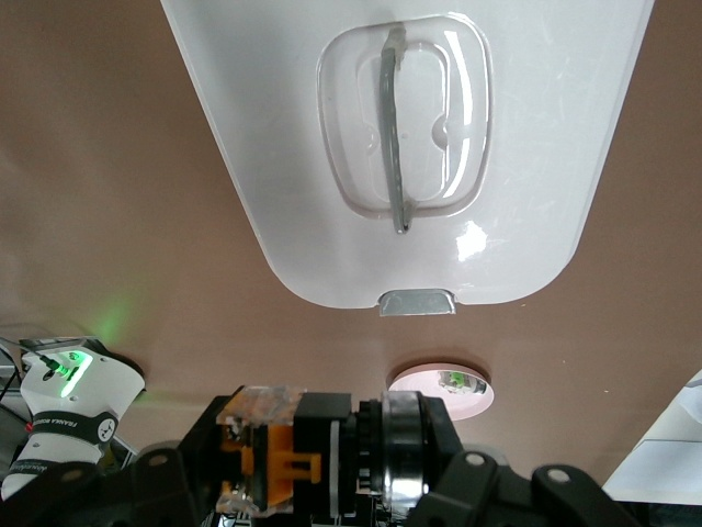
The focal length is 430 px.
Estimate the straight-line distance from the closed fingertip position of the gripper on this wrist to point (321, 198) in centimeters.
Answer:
16.7

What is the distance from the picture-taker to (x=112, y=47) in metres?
0.375

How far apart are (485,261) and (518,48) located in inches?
5.94

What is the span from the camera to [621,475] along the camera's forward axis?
991mm

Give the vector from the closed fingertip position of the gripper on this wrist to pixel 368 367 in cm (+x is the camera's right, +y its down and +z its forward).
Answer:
(3.3, 10.6, 56.1)

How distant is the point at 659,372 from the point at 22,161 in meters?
0.926

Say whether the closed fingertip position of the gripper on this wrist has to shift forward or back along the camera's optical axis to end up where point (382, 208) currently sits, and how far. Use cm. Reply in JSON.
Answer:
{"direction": "forward", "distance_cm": 12.9}

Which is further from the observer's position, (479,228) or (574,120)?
(479,228)

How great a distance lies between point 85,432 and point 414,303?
0.667 metres

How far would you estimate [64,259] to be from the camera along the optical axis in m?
0.587

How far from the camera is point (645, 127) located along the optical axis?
39.0 centimetres

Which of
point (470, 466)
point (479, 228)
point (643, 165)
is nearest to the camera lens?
point (470, 466)

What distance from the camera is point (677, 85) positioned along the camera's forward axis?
1.189ft

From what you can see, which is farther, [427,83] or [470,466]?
[427,83]

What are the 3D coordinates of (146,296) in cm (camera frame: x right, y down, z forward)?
(-31.1, 4.3, 63.2)

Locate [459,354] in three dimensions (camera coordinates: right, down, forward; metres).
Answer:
(0.166, 0.137, 0.676)

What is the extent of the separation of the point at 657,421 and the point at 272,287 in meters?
0.753

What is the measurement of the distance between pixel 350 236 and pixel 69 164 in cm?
36.3

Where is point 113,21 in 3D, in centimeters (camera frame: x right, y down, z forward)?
(-20.5, -21.0, 35.9)

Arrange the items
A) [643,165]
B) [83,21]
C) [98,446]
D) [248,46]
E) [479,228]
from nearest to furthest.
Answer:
[248,46]
[479,228]
[83,21]
[643,165]
[98,446]

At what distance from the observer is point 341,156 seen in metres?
0.268

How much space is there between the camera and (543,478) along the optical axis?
10.4cm

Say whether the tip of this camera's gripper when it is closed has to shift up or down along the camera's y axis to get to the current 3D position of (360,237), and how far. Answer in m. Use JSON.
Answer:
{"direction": "up", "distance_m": 0.085}

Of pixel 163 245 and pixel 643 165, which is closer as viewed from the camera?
pixel 643 165

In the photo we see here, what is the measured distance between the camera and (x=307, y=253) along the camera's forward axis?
0.327m

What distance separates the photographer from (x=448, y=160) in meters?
0.262

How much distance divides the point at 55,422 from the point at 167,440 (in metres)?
0.388
